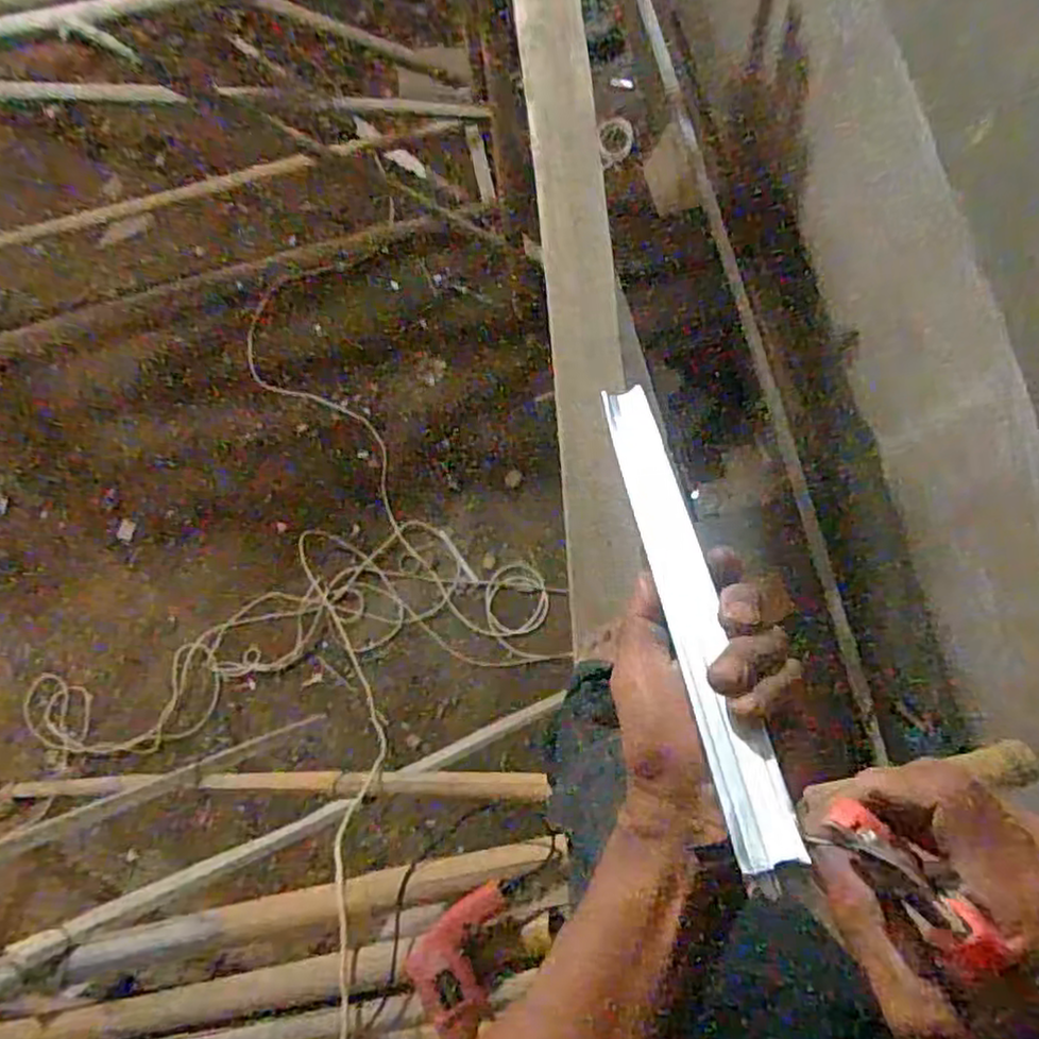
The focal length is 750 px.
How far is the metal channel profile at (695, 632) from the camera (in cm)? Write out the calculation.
Edge pixels: (626, 389), (776, 870)
Physical size ≈ 24.7 cm
Size in the image = √((776 − 626)² + (870 − 389)²) = 504 px
Distance = focal length × physical size / size in the image = 750 × 24.7 / 504 = 36.8 cm
